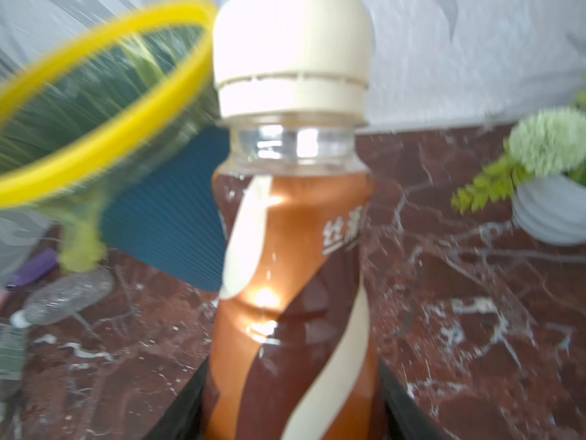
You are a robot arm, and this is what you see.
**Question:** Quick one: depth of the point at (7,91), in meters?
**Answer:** 0.269

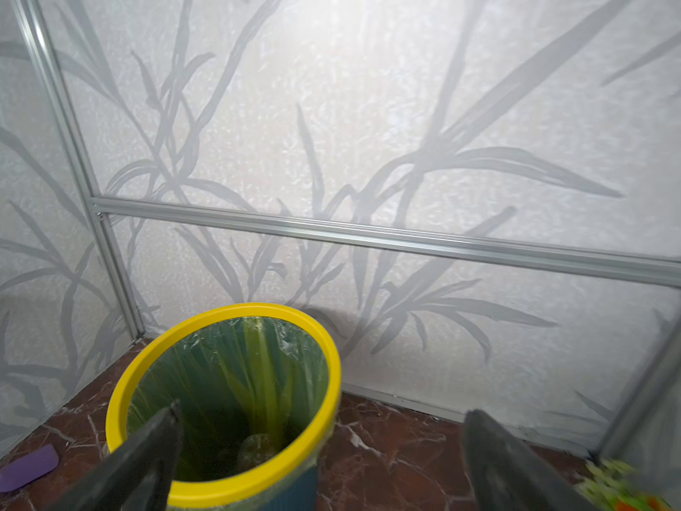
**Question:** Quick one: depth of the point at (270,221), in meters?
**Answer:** 0.595

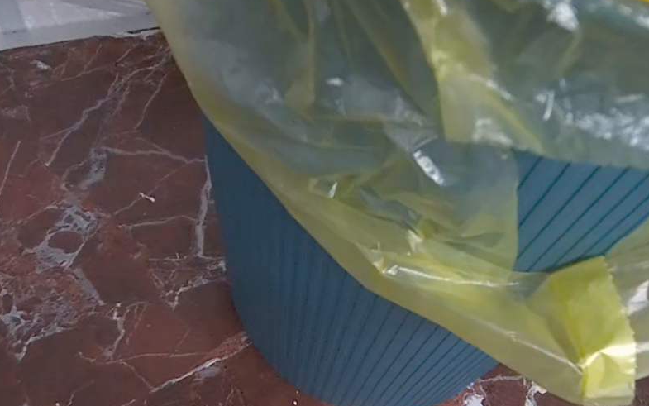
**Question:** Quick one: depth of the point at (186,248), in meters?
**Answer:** 0.374

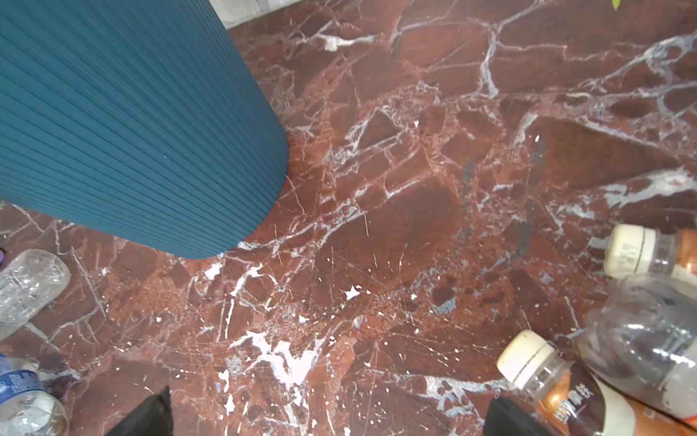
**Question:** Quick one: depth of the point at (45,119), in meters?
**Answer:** 0.160

